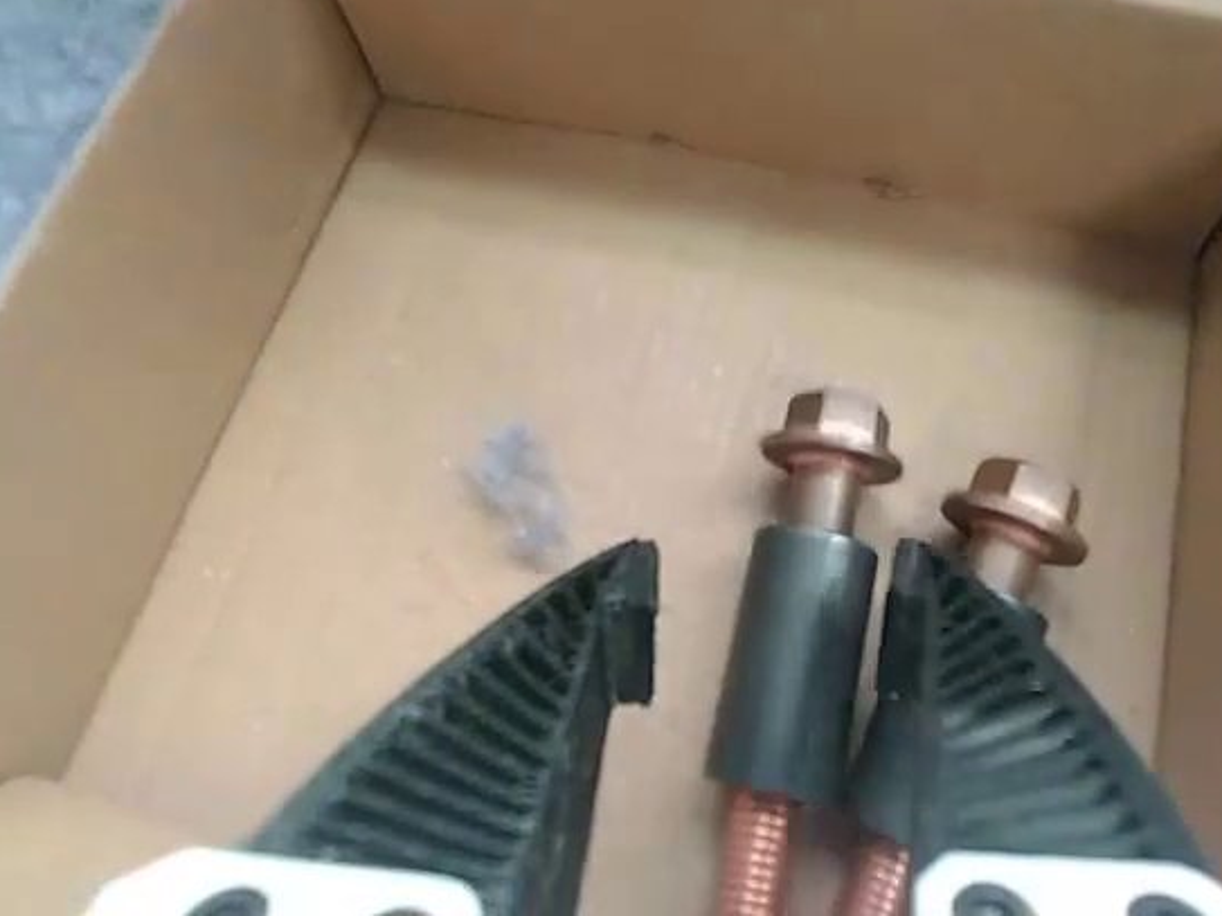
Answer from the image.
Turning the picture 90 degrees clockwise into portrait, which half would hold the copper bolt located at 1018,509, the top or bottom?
Bottom
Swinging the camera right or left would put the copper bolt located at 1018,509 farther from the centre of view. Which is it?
Left
